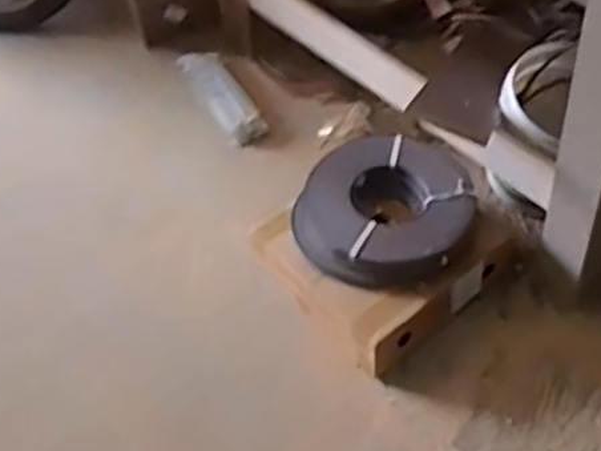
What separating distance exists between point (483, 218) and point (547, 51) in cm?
40.6

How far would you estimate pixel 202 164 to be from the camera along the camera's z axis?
6.658ft

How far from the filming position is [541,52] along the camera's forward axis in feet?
5.635

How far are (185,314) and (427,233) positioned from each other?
0.505m

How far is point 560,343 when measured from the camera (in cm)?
154.8

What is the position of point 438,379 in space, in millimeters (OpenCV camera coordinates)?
(258, 288, 1530)

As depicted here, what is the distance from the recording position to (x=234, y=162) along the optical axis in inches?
77.13

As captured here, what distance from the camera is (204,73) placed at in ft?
7.460

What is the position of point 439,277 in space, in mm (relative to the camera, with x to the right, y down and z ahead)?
(268, 100, 1569)

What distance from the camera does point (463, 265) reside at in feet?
5.173

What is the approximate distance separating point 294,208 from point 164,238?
0.299 m

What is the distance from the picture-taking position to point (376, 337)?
5.126 feet

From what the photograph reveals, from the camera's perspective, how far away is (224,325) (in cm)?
165.0

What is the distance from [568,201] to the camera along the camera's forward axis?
1498mm

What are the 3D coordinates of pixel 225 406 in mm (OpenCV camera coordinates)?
(-137, 340, 1586)

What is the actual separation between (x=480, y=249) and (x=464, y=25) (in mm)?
924
